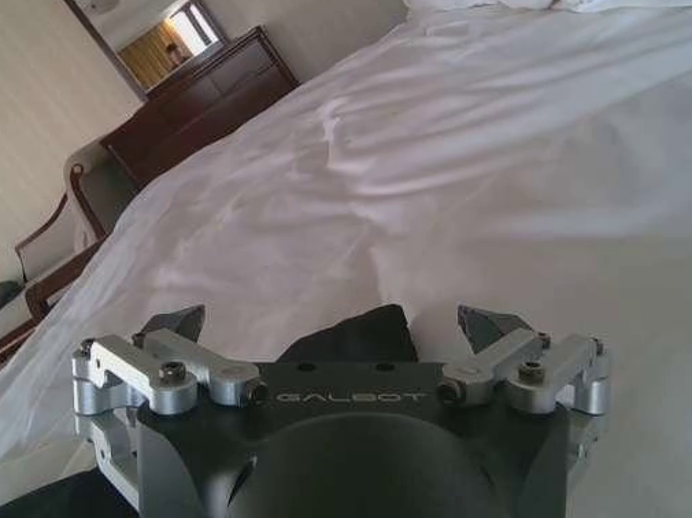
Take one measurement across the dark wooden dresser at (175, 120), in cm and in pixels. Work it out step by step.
Physical size: about 114.4 cm
Edges: (115, 158), (278, 57)
Apparent size = sqrt((278 - 115)^2 + (158 - 57)^2) = 192 px
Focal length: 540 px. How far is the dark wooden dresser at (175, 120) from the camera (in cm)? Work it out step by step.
Distance from the camera = focal length * physical size / apparent size = 540 * 114.4 / 192 = 321.8 cm
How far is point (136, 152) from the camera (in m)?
3.202
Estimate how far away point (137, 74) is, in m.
3.475
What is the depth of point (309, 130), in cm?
94.4
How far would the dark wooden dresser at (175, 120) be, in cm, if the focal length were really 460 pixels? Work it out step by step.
Distance from the camera = focal length * physical size / apparent size = 460 * 114.4 / 192 = 274.1 cm
